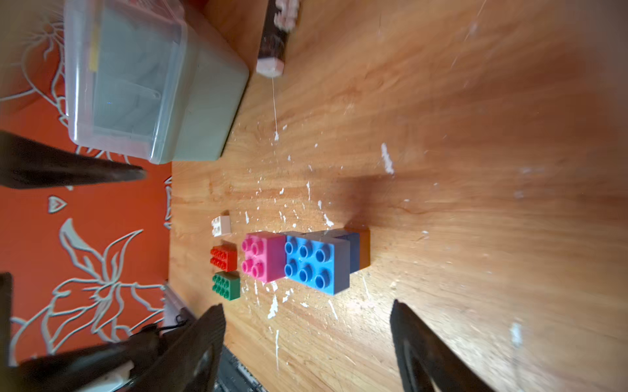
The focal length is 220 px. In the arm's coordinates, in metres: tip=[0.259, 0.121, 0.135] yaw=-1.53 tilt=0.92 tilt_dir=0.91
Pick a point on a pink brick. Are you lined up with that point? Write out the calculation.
Pink brick: at (262, 244)
Where the gripper would land if lowered straight down: (415, 266)
Error right in the image ≈ -0.076 m
Error up in the image ≈ 0.018 m
Image right, in the arm's axes = (cos(yaw), sin(yaw)) = (cos(-1.53), sin(-1.53)) = (0.041, -0.999)
Image up, in the arm's axes = (-sin(yaw), cos(yaw)) = (0.999, 0.041)
Move = error right × image right + error up × image up = -0.076 × (0.041, -0.999) + 0.018 × (0.999, 0.041) = (0.015, 0.077) m
New position = tip + move = (0.259, 0.121) + (0.015, 0.077) = (0.274, 0.198) m
Length of the move = √(0.015² + 0.077²) = 0.078 m
Lined up (within 0.02 m)? 0.078 ≥ 0.02, so no
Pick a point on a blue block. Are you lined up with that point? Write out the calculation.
Blue block: at (317, 255)
Where the gripper would land if lowered straight down: (415, 266)
Error right in the image ≈ -0.034 m
Error up in the image ≈ 0.014 m
Image right, in the arm's axes = (cos(yaw), sin(yaw)) = (cos(-1.53), sin(-1.53)) = (0.041, -0.999)
Image up, in the arm's axes = (-sin(yaw), cos(yaw)) = (0.999, 0.041)
Move = error right × image right + error up × image up = -0.034 × (0.041, -0.999) + 0.014 × (0.999, 0.041) = (0.013, 0.035) m
New position = tip + move = (0.259, 0.121) + (0.013, 0.035) = (0.272, 0.156) m
Length of the move = √(0.013² + 0.035²) = 0.037 m
Lined up (within 0.02 m)? 0.037 ≥ 0.02, so no
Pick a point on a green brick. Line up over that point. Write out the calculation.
Green brick: at (225, 281)
Where the gripper would land if lowered straight down: (415, 266)
Error right in the image ≈ -0.309 m
Error up in the image ≈ -0.073 m
Image right, in the arm's axes = (cos(yaw), sin(yaw)) = (cos(-1.53), sin(-1.53)) = (0.041, -0.999)
Image up, in the arm's axes = (-sin(yaw), cos(yaw)) = (0.999, 0.041)
Move = error right × image right + error up × image up = -0.309 × (0.041, -0.999) + (-0.073) × (0.999, 0.041) = (-0.086, 0.306) m
New position = tip + move = (0.259, 0.121) + (-0.086, 0.306) = (0.173, 0.427) m
Length of the move = √((-0.086)² + 0.306²) = 0.318 m
Already lined up (within 0.02 m)? 0.318 ≥ 0.02, so no
